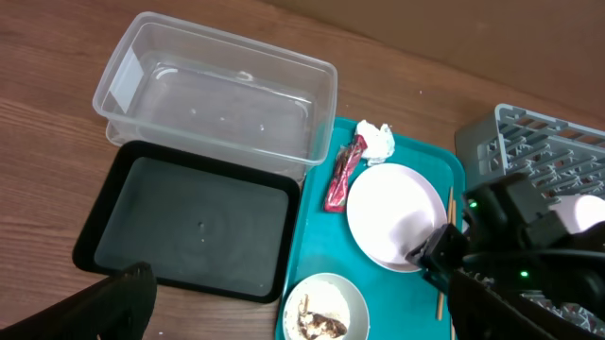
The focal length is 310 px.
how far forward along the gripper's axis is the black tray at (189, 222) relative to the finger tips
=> 30.3 cm forward.
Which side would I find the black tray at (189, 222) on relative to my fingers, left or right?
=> My answer: left.
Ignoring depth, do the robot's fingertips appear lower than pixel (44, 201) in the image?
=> Yes.
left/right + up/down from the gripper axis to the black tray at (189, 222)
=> Move the gripper 16.8 cm left and 19.7 cm down.
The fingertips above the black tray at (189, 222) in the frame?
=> No.
